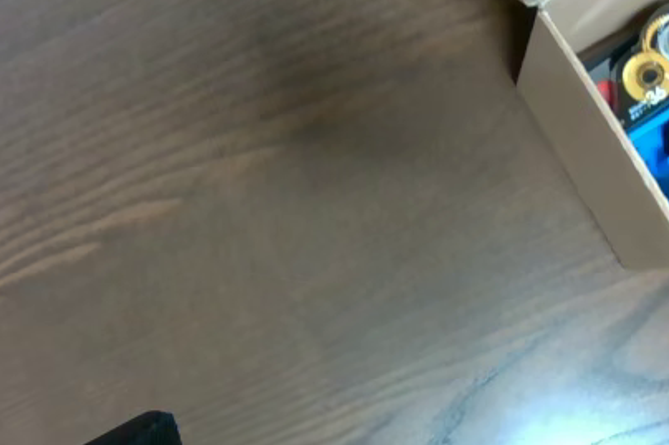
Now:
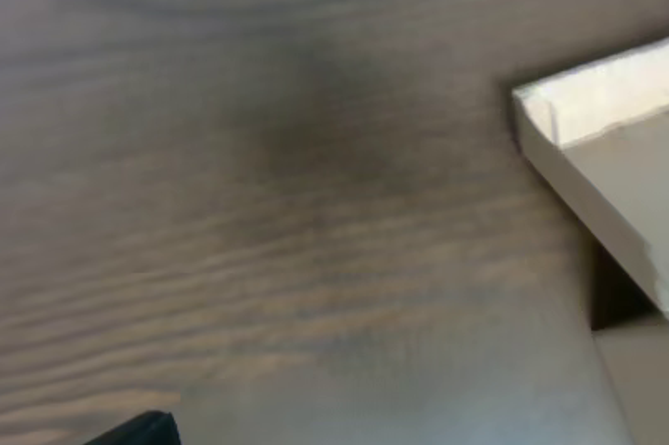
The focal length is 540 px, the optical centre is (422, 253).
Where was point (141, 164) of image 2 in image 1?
[108, 20]
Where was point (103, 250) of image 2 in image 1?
[94, 97]
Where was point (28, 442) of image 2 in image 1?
[74, 255]
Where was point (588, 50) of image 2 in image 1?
out of view
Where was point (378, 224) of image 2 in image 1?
[314, 28]
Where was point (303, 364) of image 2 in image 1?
[273, 156]
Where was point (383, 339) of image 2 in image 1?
[335, 124]
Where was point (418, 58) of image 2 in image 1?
out of view
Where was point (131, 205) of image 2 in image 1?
[108, 56]
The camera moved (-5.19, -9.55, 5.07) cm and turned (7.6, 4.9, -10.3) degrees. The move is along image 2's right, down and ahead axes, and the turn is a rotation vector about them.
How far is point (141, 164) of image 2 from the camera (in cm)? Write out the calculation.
Match in image 1: (108, 20)
Lens distortion: small
Corrected for the turn = (108, 20) rotated by (-7.6, -4.9, 10.3) degrees = (104, 36)
Shift in y = 36 - 164 = -128 px
Pixels from centre = 36 - 253 = -217 px
Depth = (focal length * move down - pixels from centre * move ahead) / shift = (540 * (-9.55) - (-217) * 5.07) / (-128) = (-5157 - (-1100.19)) / (-128) = -4056.81 / (-128) = 31.7 cm
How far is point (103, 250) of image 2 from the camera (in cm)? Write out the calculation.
Match in image 1: (94, 97)
Lens distortion: small
Corrected for the turn = (94, 97) rotated by (-7.6, -4.9, 10.3) degrees = (69, 105)
Shift in y = 105 - 250 = -145 px
Pixels from centre = 105 - 253 = -148 px
Depth = (focal length * move down - pixels from centre * move ahead) / shift = (540 * (-9.55) - (-148) * 5.07) / (-145) = (-5157 - (-750.36)) / (-145) = -4406.64 / (-145) = 30.4 cm
